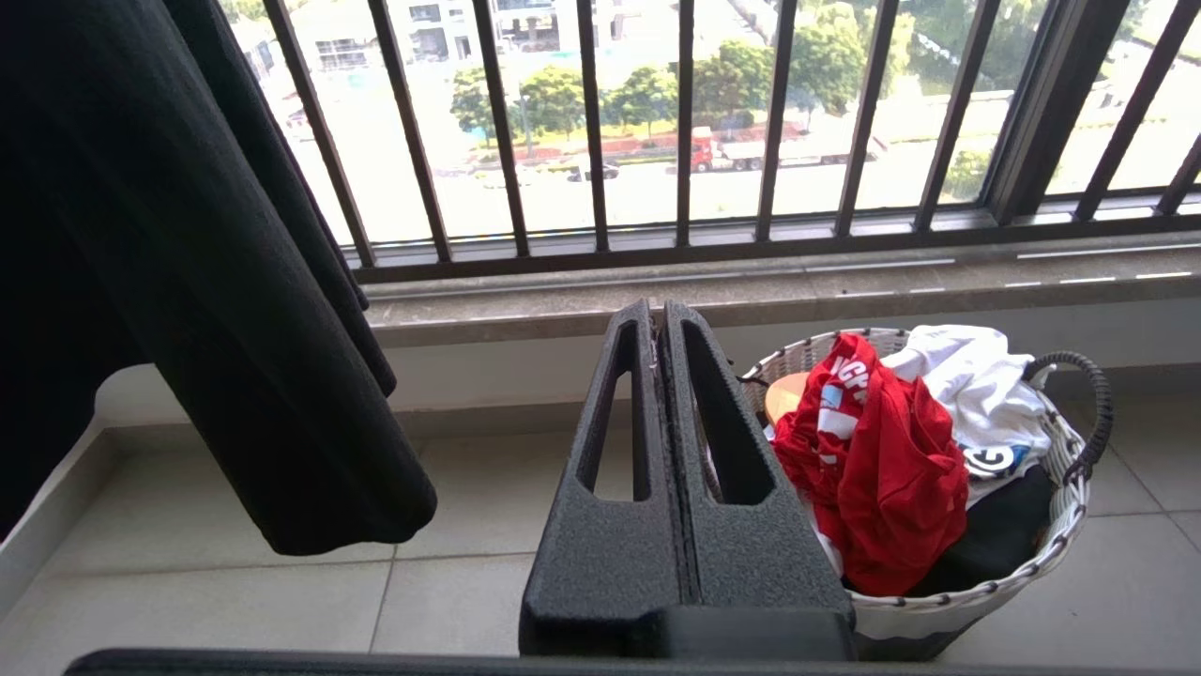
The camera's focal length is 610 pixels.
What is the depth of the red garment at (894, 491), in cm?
53.5
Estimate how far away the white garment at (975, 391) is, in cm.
69.6
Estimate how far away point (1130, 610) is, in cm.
81.3
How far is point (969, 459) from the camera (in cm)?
62.0
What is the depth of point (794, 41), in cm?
80.0
